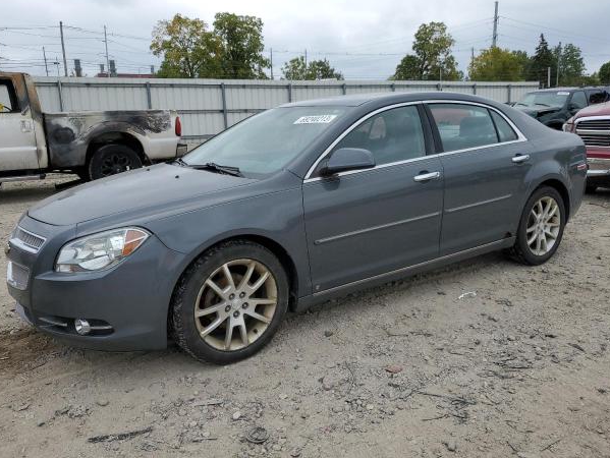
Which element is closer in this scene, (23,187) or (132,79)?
(23,187)

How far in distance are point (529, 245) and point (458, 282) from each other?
0.80 metres

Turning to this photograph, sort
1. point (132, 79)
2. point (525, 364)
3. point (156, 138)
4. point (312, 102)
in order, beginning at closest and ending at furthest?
point (525, 364) → point (312, 102) → point (156, 138) → point (132, 79)

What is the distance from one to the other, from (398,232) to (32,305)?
2368 millimetres

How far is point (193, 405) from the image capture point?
2.80 m

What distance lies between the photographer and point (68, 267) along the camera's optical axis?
280 cm

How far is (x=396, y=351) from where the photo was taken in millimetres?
3342

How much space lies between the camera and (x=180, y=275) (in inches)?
116

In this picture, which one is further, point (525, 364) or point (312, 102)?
point (312, 102)

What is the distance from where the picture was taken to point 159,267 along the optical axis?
2.83 m

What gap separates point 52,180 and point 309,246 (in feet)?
33.4

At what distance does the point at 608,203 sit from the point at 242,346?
265 inches

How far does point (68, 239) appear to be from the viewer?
9.26 feet

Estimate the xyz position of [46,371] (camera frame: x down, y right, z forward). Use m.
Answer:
(0.86, -1.56, 3.18)

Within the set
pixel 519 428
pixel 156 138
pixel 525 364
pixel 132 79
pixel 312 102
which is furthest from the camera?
pixel 132 79

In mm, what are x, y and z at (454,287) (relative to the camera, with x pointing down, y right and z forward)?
(482, 1232, 4403)

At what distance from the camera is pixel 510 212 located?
4.49 meters

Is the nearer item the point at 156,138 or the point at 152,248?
the point at 152,248

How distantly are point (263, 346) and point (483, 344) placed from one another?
1398 millimetres

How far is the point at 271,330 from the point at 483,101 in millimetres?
2746

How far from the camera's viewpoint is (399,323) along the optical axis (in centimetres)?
375

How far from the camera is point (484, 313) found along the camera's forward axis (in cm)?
388

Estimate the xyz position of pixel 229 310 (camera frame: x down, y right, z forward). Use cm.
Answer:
(48, -44, 312)
